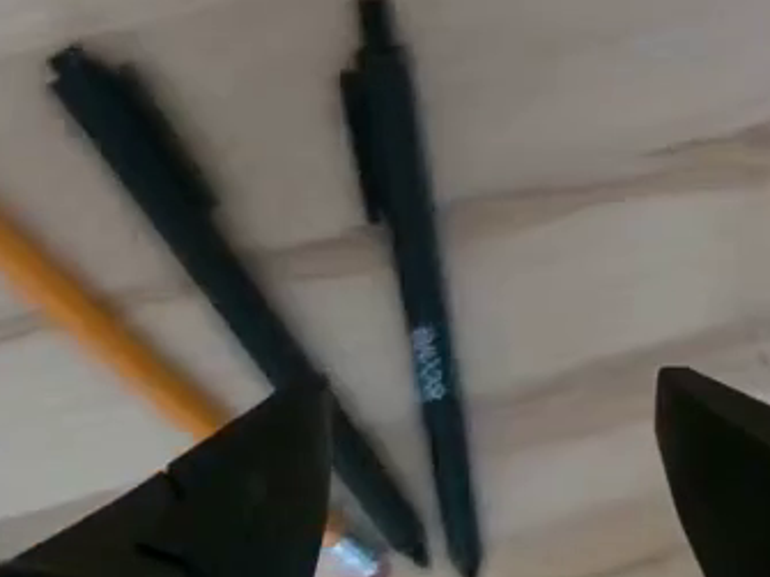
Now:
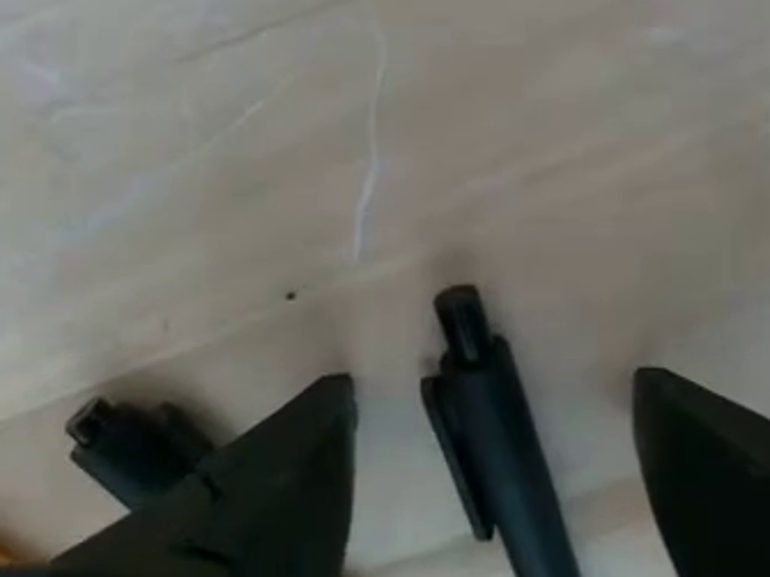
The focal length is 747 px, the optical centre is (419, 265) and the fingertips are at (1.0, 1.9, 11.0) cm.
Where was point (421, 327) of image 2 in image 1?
[344, 23]
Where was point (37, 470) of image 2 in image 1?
[10, 105]
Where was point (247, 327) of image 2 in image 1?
[200, 7]
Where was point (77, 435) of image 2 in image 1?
[53, 70]
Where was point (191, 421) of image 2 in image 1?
[144, 82]
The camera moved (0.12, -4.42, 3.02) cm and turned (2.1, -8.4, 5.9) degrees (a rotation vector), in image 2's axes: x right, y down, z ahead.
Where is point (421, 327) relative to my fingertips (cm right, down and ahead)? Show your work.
In image 1: (344, 23)
Lens distortion: small
Corrected for the turn = (344, 23) rotated by (-2.1, 8.4, -5.9) degrees = (431, 58)
Parallax in y = 58 - 327 = -269 px
Pixels from centre = 58 - 265 = -207 px
Depth = (focal length · move down - pixels from centre · move ahead) / parallax = (747 · (-4.42) - (-207) · 3.02) / (-269) = (-3301.74 - (-625.14)) / (-269) = -2676.6 / (-269) = 10.0 cm
Right of the camera = (x - centre x) · depth / focal length = (421 - 419) · 10.0 / 747 = 0.0 cm
Down from the camera = (y - centre y) · depth / focal length = (327 - 265) · 10.0 / 747 = 0.8 cm
From the fingertips = (right, down, depth) - fingertips = (0.0, 0.8, 10.0) - (1.0, 1.9, 11.0) = (-1.0, -1.1, -1.0) cm
Would closing now pinch that exact spot? maybe
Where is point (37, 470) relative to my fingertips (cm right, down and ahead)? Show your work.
In image 1: (10, 105)
Lens distortion: small
Corrected for the turn = (10, 105) rotated by (-2.1, 8.4, -5.9) degrees = (133, 177)
Parallax in y = 177 - 470 = -293 px
Pixels from centre = 177 - 265 = -88 px
Depth = (focal length · move down - pixels from centre · move ahead) / parallax = (747 · (-4.42) - (-88) · 3.02) / (-293) = (-3301.74 - (-265.76)) / (-293) = -3035.98 / (-293) = 10.4 cm
Right of the camera = (x - centre x) · depth / focal length = (37 - 419) · 10.4 / 747 = -5.3 cm
Down from the camera = (y - centre y) · depth / focal length = (470 - 265) · 10.4 / 747 = 2.9 cm
From the fingertips = (right, down, depth) - fingertips = (-5.3, 2.9, 10.4) - (1.0, 1.9, 11.0) = (-6.3, 1.0, -0.6) cm
Would closing now pinch that exact spot? no
